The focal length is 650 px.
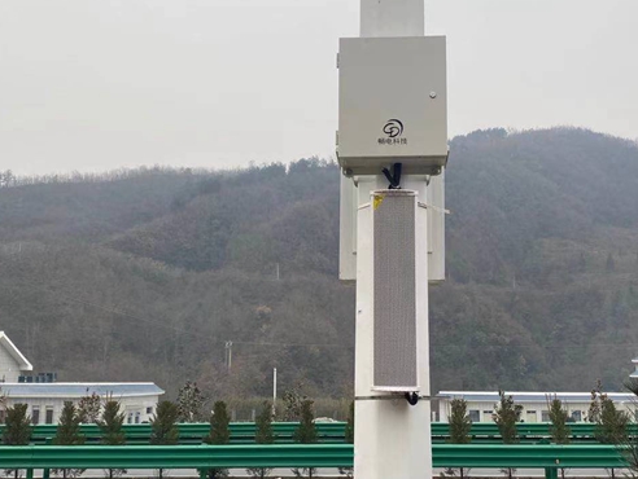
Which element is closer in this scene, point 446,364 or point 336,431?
point 336,431

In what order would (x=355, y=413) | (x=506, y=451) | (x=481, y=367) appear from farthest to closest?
(x=481, y=367)
(x=506, y=451)
(x=355, y=413)

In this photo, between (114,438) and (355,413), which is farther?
(114,438)

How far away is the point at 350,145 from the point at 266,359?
251 ft

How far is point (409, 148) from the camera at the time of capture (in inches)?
81.4

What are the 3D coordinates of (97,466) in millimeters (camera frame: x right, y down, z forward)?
(-3884, 4005, 11282)

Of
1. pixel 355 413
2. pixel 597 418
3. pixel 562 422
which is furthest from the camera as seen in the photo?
pixel 597 418

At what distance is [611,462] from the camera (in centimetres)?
1049

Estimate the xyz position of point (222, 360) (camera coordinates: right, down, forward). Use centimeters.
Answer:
(-1160, 1464, 7767)

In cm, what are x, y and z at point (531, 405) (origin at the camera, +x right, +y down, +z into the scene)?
(1095, 859, 3264)

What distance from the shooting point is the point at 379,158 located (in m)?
2.08

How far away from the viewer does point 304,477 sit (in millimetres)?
12162

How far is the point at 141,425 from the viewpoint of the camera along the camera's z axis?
1692 centimetres

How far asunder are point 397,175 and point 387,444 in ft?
2.78

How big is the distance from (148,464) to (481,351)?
63.7 m

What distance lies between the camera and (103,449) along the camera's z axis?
1146cm

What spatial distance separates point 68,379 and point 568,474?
71390 millimetres

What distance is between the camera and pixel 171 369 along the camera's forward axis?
78.2 metres

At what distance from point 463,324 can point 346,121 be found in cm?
7523

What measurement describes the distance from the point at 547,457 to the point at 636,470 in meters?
10.3

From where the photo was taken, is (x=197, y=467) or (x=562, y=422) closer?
(x=197, y=467)

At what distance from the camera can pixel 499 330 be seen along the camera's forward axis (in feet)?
244

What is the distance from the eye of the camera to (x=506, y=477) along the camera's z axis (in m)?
12.2
